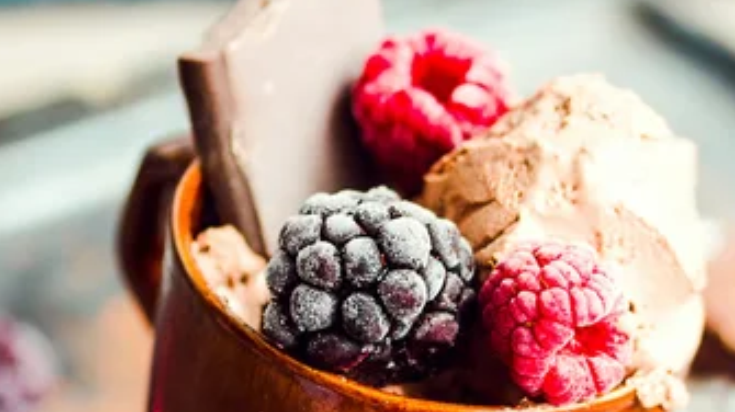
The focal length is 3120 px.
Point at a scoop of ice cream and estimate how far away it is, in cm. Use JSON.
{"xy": [591, 202], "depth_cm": 36.3}
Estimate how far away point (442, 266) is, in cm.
34.7
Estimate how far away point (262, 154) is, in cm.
37.0
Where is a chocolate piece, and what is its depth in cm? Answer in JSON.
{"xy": [284, 86], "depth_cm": 37.3}
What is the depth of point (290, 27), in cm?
37.4
